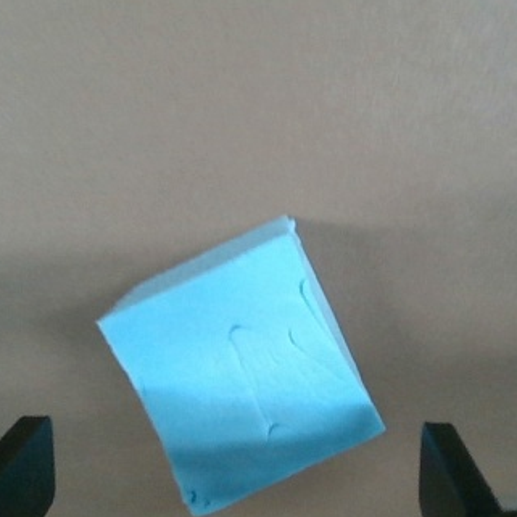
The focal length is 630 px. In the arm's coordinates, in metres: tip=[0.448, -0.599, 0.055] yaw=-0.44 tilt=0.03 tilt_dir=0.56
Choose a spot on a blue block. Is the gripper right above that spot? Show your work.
Blue block: pixel (240, 369)
Spot straight below the gripper: (238, 458)
Gap right in the picture ≈ 0.001 m
Gap up in the picture ≈ 0.025 m
Picture right, in the arm's axes = (cos(yaw), sin(yaw)) = (cos(-0.44), sin(-0.44)) = (0.905, -0.426)
Picture up, in the arm's axes = (-sin(yaw), cos(yaw)) = (0.426, 0.905)
Move = gap right * picture right + gap up * picture up = 0.001 * (0.905, -0.426) + 0.025 * (0.426, 0.905) = (0.012, 0.022) m
Target = tip + move = (0.448, -0.599) + (0.012, 0.022) = (0.460, -0.577) m
Length of the move = sqrt(0.012^2 + 0.022^2) = 0.025 m
Lined up (within 0.02 m)? 0.025 >= 0.02, so no
